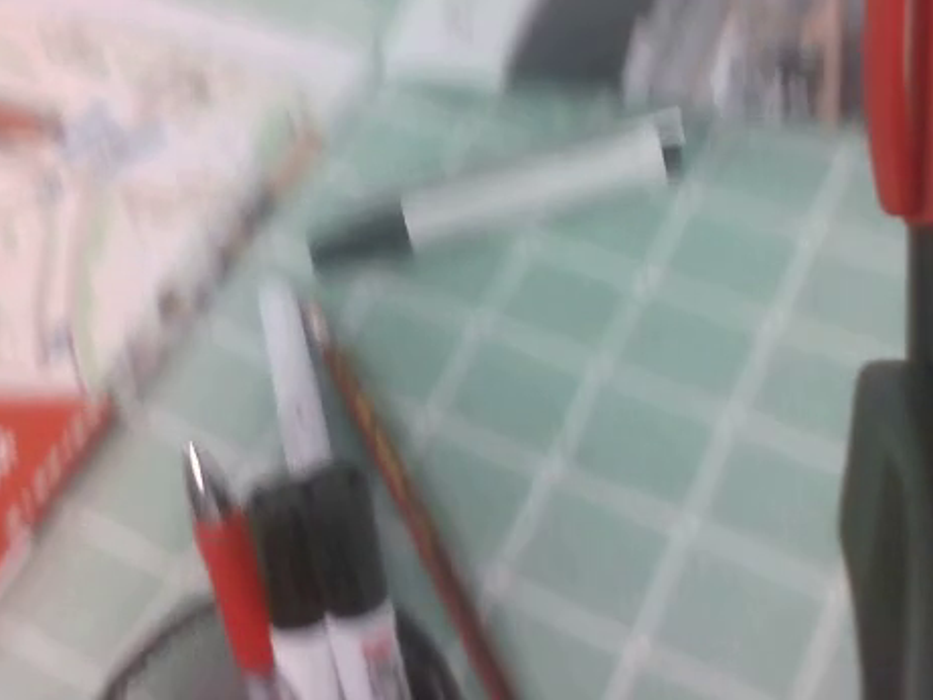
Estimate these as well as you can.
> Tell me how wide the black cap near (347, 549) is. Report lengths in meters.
0.014 m
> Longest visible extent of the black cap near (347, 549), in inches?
1.3 in
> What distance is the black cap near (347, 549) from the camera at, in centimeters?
26.5 cm
